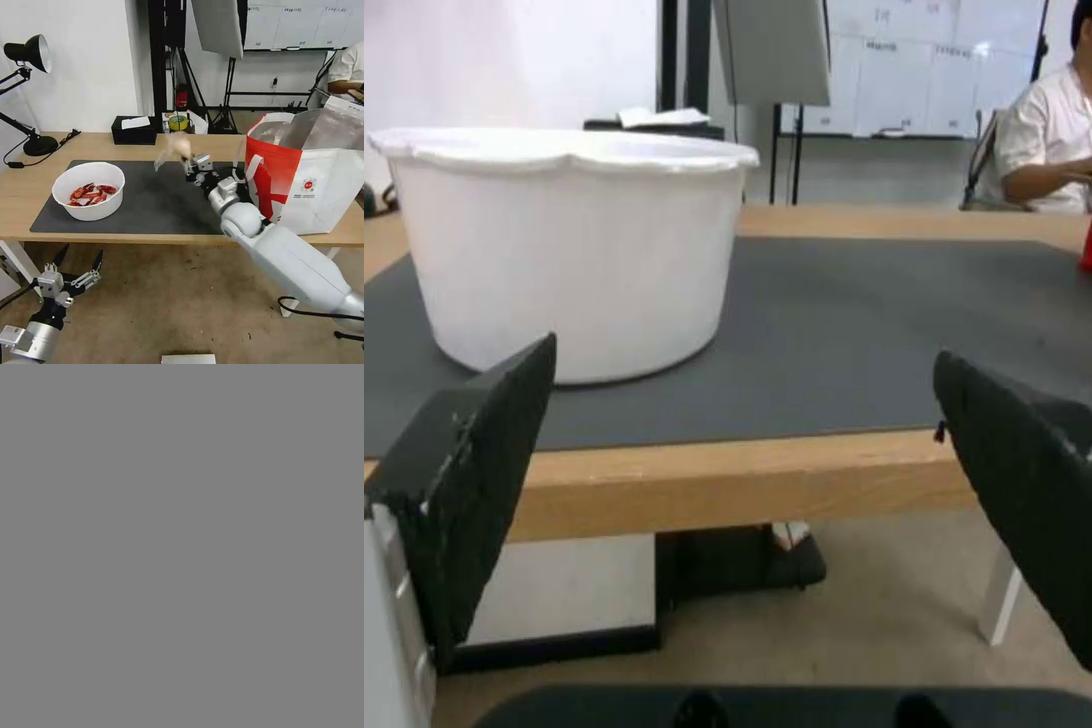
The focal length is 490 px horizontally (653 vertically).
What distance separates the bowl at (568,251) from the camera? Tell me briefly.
23.3 centimetres from the camera.
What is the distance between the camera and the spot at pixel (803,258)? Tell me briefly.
Depth: 54.2 centimetres.
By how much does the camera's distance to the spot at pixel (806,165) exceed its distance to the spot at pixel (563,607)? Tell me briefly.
Approximately 201.4 centimetres.
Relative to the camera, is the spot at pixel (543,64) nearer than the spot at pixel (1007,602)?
yes
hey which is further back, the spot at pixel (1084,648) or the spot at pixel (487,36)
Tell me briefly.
The spot at pixel (487,36) is further away.
